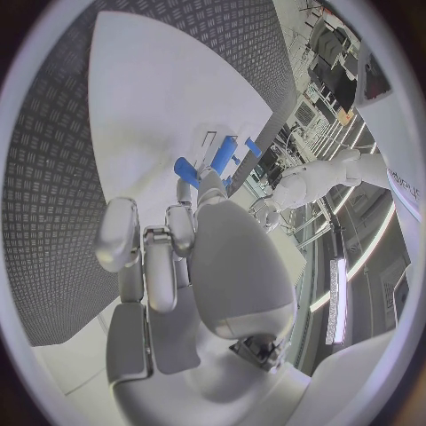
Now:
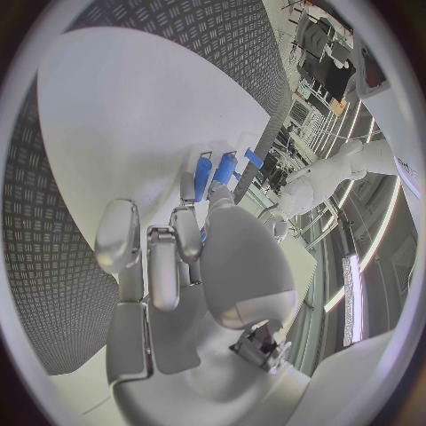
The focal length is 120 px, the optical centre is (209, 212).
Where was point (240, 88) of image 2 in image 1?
[244, 80]
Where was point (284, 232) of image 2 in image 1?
[275, 221]
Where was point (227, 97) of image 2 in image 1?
[233, 88]
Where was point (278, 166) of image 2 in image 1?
[278, 163]
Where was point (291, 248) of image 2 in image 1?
[283, 244]
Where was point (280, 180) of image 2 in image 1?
[279, 177]
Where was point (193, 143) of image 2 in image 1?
[200, 122]
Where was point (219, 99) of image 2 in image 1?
[226, 89]
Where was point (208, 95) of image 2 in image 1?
[216, 84]
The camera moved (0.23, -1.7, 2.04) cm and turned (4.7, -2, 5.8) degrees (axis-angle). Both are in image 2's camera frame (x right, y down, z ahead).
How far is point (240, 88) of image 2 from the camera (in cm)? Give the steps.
In image 1: (244, 80)
Lens distortion: too large to triangulate
Depth ≈ 11.6 cm
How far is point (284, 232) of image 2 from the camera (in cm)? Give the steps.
In image 1: (275, 221)
Lens distortion: too large to triangulate
Depth ≈ 32.4 cm
